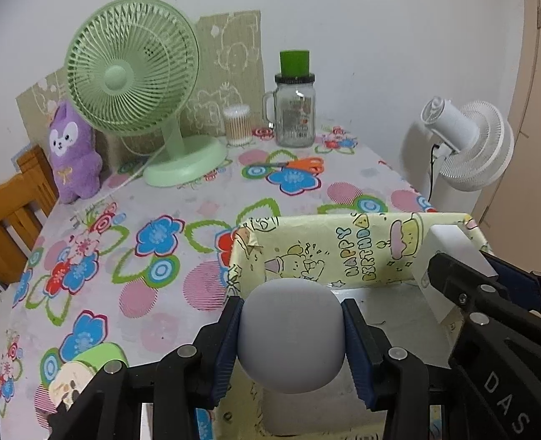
For the white floor fan near (466, 142) and the adapter near (460, 254), whose distance to the camera is larger?

the white floor fan

Can you measure the cotton-swab tub near (238, 124) to the adapter near (460, 254)? Measure in inches. A rough figure will do.

around 18 inches

Tell me how far into the scene the green lid near (295, 64) sits, measured from the camera. Measure in inches. A rough figure will do.

around 15 inches

I need to know which of the spot at (410, 357) and the cotton-swab tub near (238, 124) is farther from the camera.

the cotton-swab tub near (238, 124)

Work out which of the floral tablecloth near (154, 238) and the spot at (262, 230) is closer to the camera.

the spot at (262, 230)

Which is more close to camera, the green desk fan near (137, 83) or the yellow cartoon-print box near (341, 254)?

the yellow cartoon-print box

